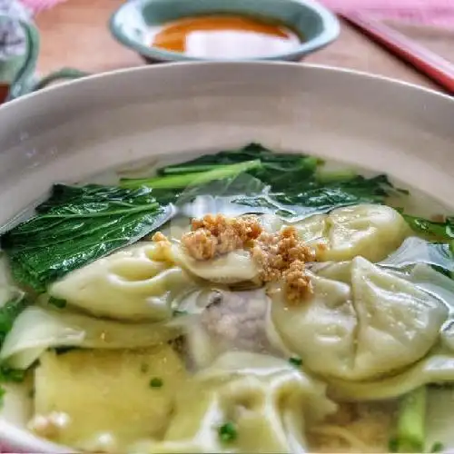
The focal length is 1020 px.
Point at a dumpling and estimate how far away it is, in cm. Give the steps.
Location: (359, 322)
Endpoints: (270, 328), (446, 319)
Span in the image = √((446 - 270)² + (328 - 319)²) = 176 px
True span ≈ 4.8 cm
Depth = focal length · true span / span in the image = 1020 · 4.8 / 176 = 27.8 cm
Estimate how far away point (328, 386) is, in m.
0.267
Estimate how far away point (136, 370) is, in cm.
26.9
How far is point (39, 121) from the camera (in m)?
0.324
